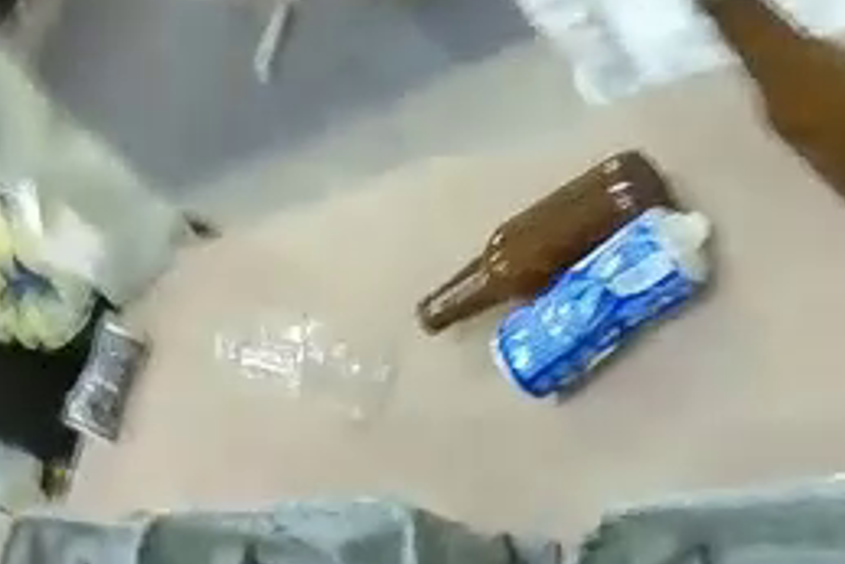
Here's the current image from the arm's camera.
[request] From this photo, how wide is the blue can? In inches, please. Digits only.
[reply] 2.1
[request] I need the length of the blue can. In inches, please. Digits only.
[reply] 5.7
